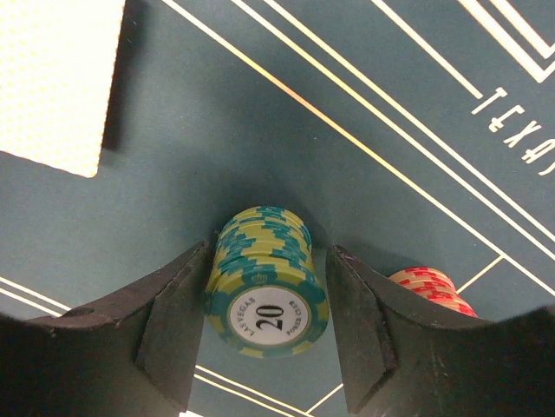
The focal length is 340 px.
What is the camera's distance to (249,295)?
10.9 cm

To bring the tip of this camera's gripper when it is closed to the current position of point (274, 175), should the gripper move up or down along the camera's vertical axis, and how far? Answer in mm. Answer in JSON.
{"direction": "up", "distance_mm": 31}

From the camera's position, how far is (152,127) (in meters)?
0.129

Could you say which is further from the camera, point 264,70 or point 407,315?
point 264,70

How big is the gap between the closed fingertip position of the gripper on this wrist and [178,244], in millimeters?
41

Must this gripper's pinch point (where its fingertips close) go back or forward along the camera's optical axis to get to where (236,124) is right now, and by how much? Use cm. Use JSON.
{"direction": "back", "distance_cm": 2.0}

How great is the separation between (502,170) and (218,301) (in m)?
0.123

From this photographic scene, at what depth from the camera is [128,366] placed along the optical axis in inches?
2.55

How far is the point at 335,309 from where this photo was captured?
0.129 metres

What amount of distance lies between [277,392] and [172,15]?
0.659 ft

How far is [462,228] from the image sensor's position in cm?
15.1

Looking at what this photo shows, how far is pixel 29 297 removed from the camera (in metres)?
0.169

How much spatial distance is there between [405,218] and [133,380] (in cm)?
12.1

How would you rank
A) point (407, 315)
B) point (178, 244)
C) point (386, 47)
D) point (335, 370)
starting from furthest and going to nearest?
point (335, 370) > point (178, 244) > point (386, 47) > point (407, 315)

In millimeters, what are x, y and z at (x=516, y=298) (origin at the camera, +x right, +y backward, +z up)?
(121, -170, -46)

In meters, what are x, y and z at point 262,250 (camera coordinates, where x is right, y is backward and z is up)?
(-0.004, -0.114, -0.014)

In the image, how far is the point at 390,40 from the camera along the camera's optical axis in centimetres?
11.6

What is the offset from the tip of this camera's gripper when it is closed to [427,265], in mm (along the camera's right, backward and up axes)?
(74, -11, -9)

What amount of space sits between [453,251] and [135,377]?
0.467 feet

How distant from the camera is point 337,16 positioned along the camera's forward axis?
112 mm

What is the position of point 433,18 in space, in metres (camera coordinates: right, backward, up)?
(0.053, -0.113, 0.063)

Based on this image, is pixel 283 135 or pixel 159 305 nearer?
pixel 159 305

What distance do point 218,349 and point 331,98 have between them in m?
0.143

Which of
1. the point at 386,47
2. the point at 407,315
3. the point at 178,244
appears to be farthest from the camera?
the point at 178,244

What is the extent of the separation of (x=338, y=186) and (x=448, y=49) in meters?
0.062

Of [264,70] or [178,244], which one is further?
[178,244]

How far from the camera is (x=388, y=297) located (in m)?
0.086
